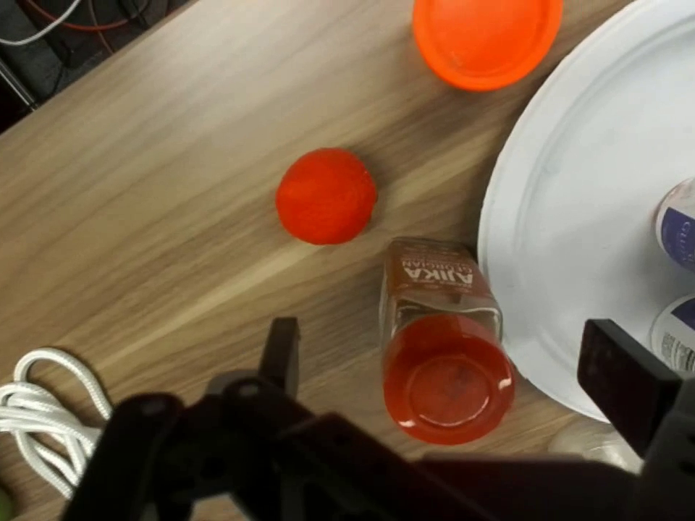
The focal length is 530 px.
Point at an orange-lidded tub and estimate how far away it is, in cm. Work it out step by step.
Location: (486, 39)
Opposite edges: (416, 45), (552, 45)
Size in the image = 552 - 416 = 136 px
Real size ~ 4.8 cm
Depth = focal length * real size / size in the image = 530 * 4.8 / 136 = 18.7 cm
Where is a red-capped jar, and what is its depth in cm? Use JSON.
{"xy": [443, 343], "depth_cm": 17.2}
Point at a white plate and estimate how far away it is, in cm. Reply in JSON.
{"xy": [548, 218], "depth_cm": 25.9}
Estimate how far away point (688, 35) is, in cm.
22.2
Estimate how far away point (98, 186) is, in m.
0.272
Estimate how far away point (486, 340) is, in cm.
17.3
